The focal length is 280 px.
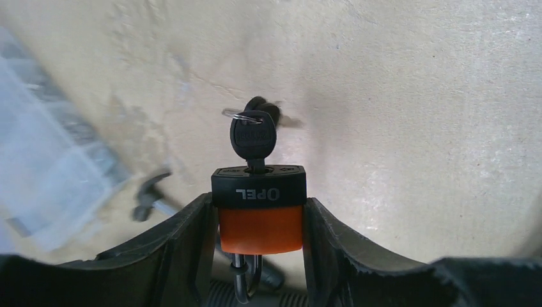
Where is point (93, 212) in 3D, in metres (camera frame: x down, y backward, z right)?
(0.055, -0.264, -0.175)

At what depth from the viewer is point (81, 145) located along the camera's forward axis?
256mm

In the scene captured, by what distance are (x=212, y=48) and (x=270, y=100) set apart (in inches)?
2.43

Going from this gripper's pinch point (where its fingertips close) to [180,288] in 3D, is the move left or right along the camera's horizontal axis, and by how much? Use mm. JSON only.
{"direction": "left", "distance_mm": 21}

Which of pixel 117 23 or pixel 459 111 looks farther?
pixel 117 23

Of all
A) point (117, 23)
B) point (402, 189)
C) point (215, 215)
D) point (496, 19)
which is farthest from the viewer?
point (117, 23)

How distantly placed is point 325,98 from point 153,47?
0.151 meters

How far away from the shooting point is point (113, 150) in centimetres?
28.2

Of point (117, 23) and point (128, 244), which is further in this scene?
point (117, 23)

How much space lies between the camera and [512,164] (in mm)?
180

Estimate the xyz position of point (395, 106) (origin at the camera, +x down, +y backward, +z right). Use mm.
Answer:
(-33, -190, 84)

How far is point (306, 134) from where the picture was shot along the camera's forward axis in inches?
8.49

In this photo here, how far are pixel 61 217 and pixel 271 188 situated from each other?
0.273 m

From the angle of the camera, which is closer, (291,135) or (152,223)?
(291,135)

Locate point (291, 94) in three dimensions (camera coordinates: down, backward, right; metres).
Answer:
(-0.046, -0.210, 0.013)

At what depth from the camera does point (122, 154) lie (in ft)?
0.916

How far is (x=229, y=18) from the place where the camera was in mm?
205

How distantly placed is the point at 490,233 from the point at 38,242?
0.430 meters

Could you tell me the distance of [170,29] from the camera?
22.2 centimetres

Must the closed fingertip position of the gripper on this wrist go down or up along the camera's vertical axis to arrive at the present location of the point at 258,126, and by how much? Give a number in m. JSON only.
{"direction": "up", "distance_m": 0.038}

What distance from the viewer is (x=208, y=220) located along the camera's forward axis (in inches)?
4.66

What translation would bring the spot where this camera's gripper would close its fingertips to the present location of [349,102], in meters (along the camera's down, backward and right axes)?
(-0.062, -0.050, 0.062)

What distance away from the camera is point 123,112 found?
262mm

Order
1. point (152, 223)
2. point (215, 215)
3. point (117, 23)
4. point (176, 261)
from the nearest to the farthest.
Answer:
point (176, 261) < point (215, 215) < point (117, 23) < point (152, 223)

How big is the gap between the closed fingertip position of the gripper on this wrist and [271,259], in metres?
0.138

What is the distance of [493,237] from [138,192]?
0.999ft
